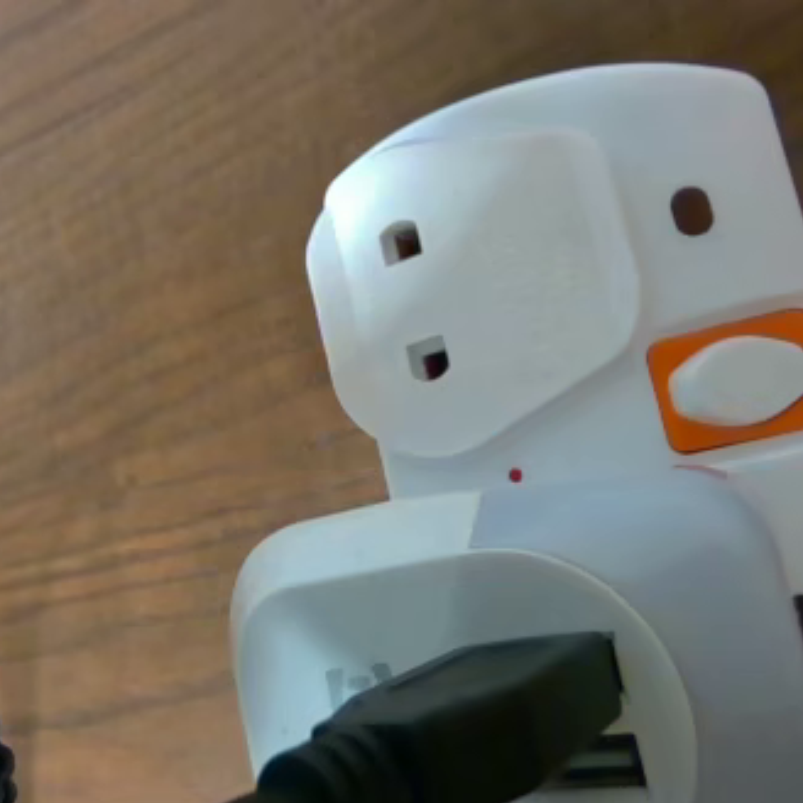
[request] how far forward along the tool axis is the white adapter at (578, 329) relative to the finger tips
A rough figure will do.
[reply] Approx. 3cm.
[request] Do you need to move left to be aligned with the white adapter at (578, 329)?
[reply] No.
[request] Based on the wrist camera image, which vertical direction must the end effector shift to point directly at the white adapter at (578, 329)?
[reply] Up.
